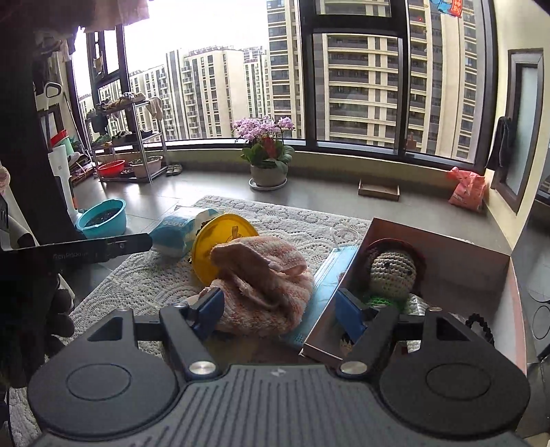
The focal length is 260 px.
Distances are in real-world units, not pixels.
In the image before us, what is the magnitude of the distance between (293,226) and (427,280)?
222mm

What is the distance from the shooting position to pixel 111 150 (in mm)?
2502

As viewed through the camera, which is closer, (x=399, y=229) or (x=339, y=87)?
(x=399, y=229)

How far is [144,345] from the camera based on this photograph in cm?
21.4

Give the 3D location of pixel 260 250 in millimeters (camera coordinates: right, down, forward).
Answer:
(-17, 16, 244)

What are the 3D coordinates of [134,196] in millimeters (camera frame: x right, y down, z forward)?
(-1232, -318, 1932)

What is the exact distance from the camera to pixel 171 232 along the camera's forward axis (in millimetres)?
360

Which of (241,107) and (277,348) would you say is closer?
(277,348)

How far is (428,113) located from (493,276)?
5.537ft

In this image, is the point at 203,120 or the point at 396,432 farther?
the point at 203,120

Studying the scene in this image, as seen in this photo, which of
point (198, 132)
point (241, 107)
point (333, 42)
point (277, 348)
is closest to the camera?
point (277, 348)

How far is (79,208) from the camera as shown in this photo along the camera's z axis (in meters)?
1.90

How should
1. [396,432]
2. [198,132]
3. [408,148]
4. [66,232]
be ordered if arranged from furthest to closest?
[198,132]
[408,148]
[66,232]
[396,432]

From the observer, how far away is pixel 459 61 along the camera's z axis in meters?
1.12

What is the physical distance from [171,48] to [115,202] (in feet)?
5.00

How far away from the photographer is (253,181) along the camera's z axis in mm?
1854

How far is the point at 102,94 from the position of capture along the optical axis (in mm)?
2264

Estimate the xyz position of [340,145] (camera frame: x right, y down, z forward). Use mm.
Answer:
(462, -652, 1800)

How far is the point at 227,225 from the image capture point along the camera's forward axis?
0.31 meters

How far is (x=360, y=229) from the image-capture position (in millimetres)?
393

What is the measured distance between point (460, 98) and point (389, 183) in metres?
0.87

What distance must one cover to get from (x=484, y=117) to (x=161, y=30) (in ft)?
9.23

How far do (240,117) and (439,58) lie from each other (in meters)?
1.64
